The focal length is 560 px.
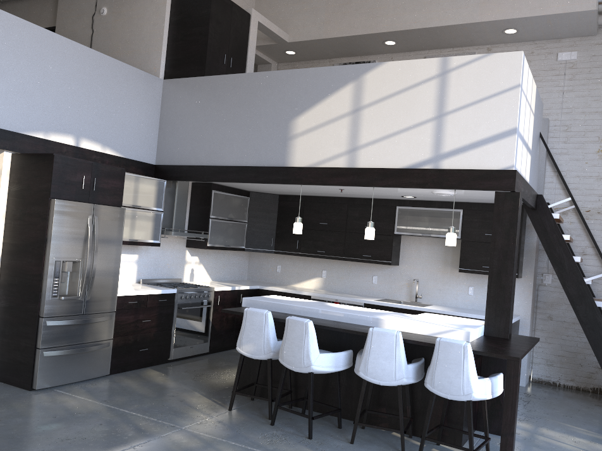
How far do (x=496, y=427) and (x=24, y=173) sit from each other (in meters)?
4.96

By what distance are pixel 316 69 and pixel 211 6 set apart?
184 centimetres

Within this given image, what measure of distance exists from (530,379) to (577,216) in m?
2.23

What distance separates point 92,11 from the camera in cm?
792

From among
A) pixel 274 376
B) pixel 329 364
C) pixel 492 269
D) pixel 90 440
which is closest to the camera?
pixel 90 440

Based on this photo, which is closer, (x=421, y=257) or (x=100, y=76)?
(x=100, y=76)

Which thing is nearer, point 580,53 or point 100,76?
point 100,76

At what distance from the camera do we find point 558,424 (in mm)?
5491

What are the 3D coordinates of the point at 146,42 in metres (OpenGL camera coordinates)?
(-2.02, 2.40, -7.38)

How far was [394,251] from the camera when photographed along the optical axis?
7.74 m

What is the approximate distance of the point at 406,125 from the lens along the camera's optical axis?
5602 mm

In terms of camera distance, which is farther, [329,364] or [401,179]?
[401,179]

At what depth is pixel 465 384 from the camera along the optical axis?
13.3 ft

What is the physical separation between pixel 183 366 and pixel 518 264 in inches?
167

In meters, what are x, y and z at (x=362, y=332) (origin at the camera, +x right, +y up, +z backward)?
(0.51, -0.89, -4.64)

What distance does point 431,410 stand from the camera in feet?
13.9

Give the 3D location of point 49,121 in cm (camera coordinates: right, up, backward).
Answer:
(-259, 107, -582)

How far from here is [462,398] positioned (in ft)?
13.4

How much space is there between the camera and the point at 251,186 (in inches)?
306

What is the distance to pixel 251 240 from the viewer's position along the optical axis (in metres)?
8.48

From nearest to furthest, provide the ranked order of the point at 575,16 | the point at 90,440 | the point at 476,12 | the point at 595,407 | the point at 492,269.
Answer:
the point at 90,440, the point at 492,269, the point at 595,407, the point at 575,16, the point at 476,12

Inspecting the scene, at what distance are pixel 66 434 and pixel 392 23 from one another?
642 cm

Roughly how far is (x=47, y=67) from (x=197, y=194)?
2.60 metres
